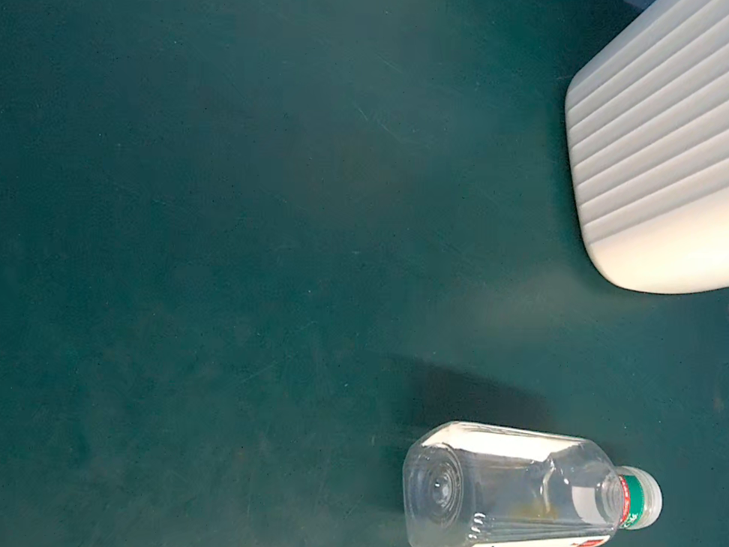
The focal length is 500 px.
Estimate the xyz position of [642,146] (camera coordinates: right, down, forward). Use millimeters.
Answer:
(203, -86, 336)

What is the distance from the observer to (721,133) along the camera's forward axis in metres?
0.283

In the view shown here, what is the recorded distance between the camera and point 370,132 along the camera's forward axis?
13.31 inches

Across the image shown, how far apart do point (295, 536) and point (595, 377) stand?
0.247 m

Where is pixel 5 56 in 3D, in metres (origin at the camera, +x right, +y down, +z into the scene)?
(-0.157, -0.092, 0.271)

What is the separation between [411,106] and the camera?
357 mm

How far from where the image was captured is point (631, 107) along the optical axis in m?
0.350

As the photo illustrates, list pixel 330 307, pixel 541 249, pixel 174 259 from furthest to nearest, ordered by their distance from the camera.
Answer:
pixel 541 249 > pixel 330 307 > pixel 174 259

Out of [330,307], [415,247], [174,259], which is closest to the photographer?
[174,259]

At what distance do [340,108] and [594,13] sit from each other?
313 millimetres

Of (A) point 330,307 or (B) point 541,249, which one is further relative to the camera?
(B) point 541,249

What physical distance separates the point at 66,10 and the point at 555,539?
35.5 centimetres

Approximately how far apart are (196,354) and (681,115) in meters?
0.328

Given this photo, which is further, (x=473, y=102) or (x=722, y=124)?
(x=473, y=102)

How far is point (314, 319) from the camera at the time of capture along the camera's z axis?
29.9 centimetres

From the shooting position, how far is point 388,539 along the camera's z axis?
0.289m

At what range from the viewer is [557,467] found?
27.5 centimetres

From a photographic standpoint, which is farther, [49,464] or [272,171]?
[272,171]

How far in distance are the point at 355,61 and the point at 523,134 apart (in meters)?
0.146

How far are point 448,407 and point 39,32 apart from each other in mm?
280

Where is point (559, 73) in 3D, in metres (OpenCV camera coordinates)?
(0.178, -0.168, 0.432)

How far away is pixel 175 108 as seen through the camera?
29.4 centimetres

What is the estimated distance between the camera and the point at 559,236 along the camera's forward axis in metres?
0.391
